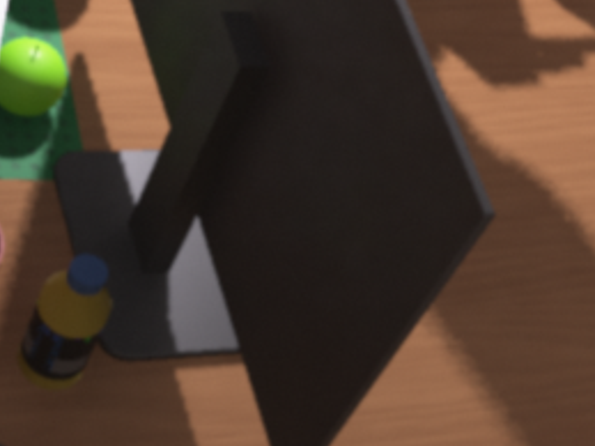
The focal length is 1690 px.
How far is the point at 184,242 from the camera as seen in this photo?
149.8 centimetres

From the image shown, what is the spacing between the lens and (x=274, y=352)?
1.29 metres

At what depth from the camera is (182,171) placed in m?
1.37

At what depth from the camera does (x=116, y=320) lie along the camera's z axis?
1421 mm
